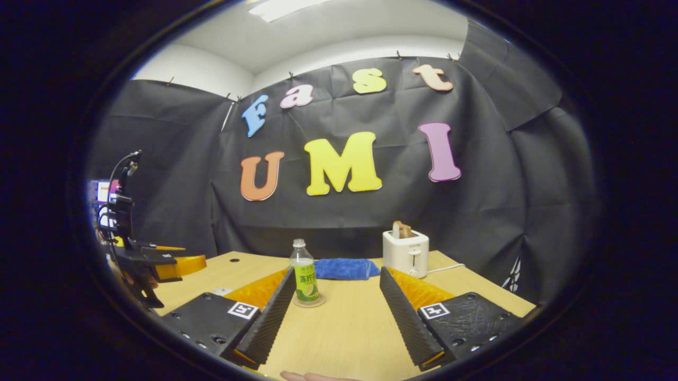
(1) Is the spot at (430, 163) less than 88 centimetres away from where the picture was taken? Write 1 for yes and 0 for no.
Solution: 1
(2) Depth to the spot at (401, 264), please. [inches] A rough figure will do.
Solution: It's 18 inches away.
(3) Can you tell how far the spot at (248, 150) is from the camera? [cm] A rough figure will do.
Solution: 100 centimetres from the camera.
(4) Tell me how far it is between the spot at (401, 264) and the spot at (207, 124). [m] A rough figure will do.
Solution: Looks like 1.73 metres.
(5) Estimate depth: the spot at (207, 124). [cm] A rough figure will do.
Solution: The depth is 102 centimetres.
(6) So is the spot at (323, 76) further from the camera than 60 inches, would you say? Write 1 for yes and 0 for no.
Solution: 0
